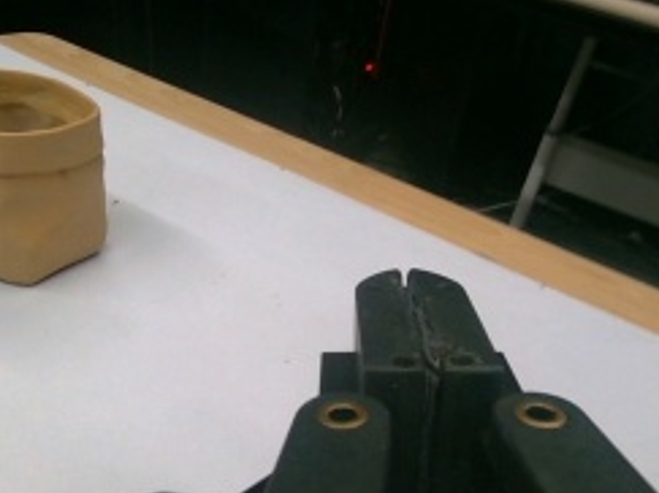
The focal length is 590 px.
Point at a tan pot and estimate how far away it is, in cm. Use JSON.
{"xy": [9, 150], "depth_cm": 23.9}
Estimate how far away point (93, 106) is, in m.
0.270
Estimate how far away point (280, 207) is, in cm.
38.6
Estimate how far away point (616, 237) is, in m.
2.002
